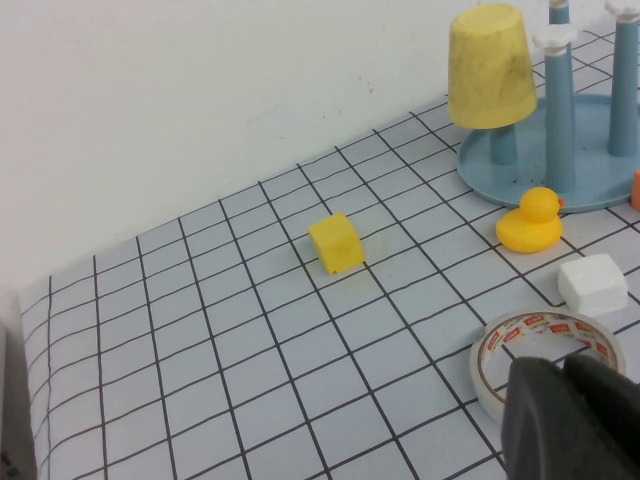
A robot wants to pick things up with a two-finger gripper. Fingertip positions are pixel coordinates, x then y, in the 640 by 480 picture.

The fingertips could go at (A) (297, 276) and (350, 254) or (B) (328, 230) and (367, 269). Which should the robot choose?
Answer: B

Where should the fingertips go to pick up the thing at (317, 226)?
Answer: [[308, 265], [368, 239]]

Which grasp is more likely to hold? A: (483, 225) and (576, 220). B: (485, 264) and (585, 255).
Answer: A

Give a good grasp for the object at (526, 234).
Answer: [[482, 234], [576, 223]]

